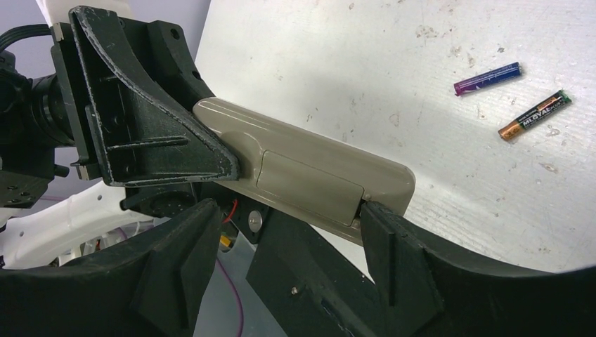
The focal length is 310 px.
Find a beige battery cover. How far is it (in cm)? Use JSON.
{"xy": [313, 177], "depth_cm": 15.2}
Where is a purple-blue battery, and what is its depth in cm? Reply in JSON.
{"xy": [507, 71], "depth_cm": 21.3}
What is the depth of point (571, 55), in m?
0.196
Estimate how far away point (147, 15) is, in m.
0.553
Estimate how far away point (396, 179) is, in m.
0.142
